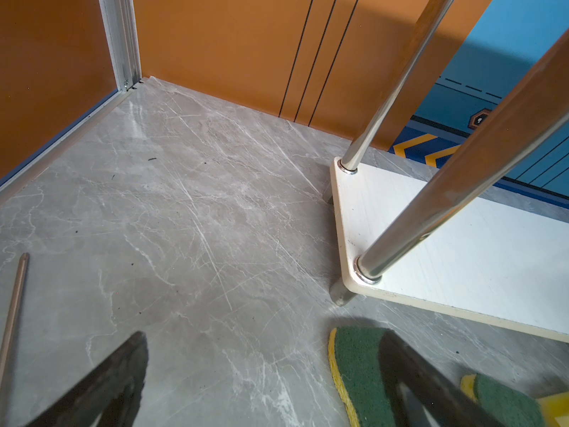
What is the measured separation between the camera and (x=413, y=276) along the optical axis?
0.883ft

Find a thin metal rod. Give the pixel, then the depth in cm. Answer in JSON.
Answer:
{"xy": [7, 340], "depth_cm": 17.9}

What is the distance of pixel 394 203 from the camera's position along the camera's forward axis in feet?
1.118

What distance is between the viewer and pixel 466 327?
1.094 ft

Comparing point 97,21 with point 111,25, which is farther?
point 111,25

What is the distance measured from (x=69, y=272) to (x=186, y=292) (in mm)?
116

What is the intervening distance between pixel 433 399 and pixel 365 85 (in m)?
0.540

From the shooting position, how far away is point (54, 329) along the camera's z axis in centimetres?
19.4

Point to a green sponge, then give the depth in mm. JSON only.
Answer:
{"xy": [356, 369], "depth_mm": 233}

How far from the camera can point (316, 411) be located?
0.223 m

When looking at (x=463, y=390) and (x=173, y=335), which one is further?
(x=463, y=390)

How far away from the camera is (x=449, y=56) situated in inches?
18.32

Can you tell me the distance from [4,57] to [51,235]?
0.759ft

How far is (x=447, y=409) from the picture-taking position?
0.221 feet

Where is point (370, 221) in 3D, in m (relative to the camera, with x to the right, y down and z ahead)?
(0.103, 0.009, 0.302)

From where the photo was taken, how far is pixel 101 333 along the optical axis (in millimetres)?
204

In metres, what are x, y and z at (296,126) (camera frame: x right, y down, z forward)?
(0.024, -0.179, 0.526)

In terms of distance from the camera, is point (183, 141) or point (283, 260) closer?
point (283, 260)

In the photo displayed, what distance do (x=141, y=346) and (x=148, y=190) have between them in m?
0.271
